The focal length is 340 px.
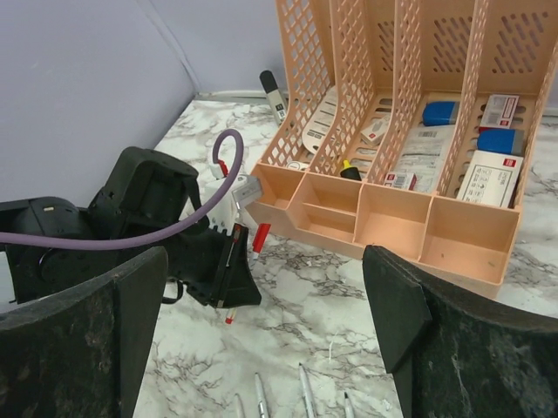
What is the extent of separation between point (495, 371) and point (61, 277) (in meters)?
0.293

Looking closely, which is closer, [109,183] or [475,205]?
[109,183]

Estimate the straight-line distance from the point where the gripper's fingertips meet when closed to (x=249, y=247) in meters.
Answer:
0.373

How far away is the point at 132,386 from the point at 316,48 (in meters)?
0.567

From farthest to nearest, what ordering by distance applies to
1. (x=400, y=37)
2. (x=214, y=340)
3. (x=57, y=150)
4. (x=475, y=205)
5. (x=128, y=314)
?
(x=57, y=150)
(x=214, y=340)
(x=400, y=37)
(x=475, y=205)
(x=128, y=314)

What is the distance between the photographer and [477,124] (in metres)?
0.504

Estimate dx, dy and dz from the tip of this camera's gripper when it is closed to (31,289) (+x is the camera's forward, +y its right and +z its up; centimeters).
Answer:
(10.8, -18.2, -4.2)

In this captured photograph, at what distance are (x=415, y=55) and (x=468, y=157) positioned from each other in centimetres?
16.2

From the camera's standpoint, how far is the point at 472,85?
448mm

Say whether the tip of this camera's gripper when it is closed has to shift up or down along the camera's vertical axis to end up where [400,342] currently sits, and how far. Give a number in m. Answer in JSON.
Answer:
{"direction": "down", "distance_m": 0.022}

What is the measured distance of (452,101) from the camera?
20.61 inches

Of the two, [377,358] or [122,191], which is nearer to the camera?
[122,191]

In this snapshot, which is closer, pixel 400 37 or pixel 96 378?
pixel 96 378

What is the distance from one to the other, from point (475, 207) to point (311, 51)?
0.352m

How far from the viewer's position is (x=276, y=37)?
61.9cm

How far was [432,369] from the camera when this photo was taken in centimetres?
8.5

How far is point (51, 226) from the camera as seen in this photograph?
0.853ft

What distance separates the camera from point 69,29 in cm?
60.1

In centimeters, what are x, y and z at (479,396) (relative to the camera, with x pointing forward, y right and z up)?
(6.8, 4.0, -3.7)

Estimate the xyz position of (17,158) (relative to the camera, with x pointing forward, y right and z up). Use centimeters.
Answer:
(57.9, -45.0, 9.0)

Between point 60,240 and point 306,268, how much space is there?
30.7 centimetres

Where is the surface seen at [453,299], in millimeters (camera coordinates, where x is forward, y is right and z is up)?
(86, 44, -22)

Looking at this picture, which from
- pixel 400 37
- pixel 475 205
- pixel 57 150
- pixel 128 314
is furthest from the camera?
pixel 57 150

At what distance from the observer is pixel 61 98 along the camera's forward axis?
0.616 metres

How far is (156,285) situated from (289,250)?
1.221ft

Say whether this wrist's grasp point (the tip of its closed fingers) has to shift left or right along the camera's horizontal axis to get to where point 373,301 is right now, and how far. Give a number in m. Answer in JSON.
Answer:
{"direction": "right", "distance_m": 0.043}

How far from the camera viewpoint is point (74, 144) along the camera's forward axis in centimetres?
65.1
